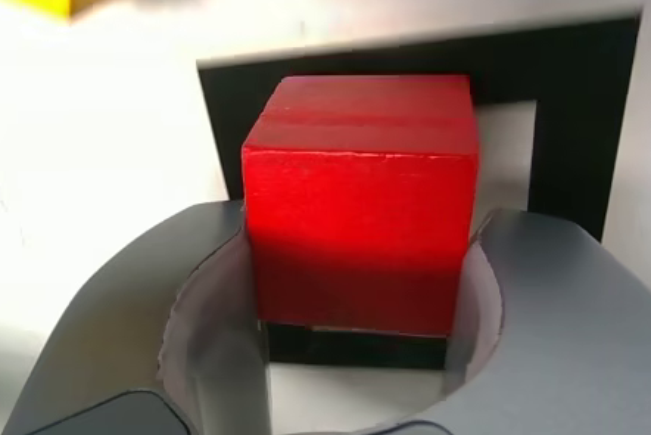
(1) Grasp planning: width of the red cube @ (361, 162)?
A. 1.1 centimeters
B. 2.1 centimeters
C. 3.9 centimeters
Solution: C.
(2) Give me the depth of the red cube @ (361, 162).
A. 5.3 centimeters
B. 2.9 centimeters
C. 9.7 centimeters
D. 1.6 centimeters
Solution: C.
